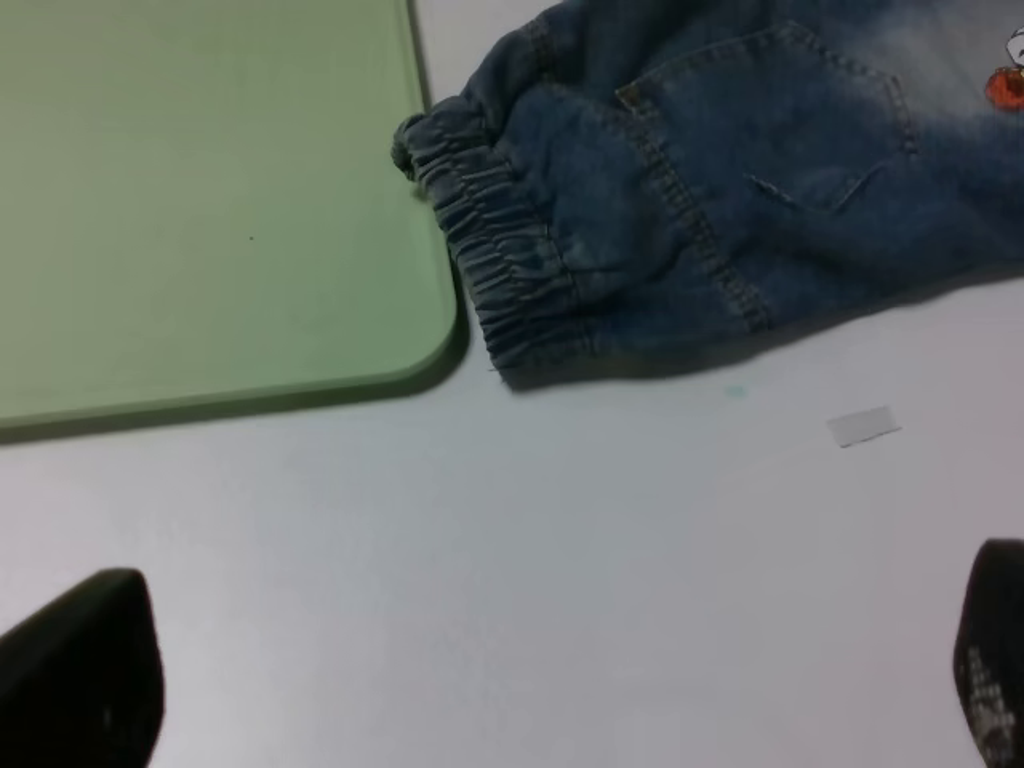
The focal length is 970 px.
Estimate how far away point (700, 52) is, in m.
0.48
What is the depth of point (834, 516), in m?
0.39
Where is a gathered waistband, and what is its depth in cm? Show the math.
Position in the image: (512, 272)
Edges: (430, 112), (554, 361)
Size in the image = √((554 − 430)² + (361 − 112)²) = 278 px
True size ≈ 12.4 cm
Distance = focal length × true size / size in the image = 970 × 12.4 / 278 = 43.3 cm
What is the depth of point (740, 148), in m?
0.45
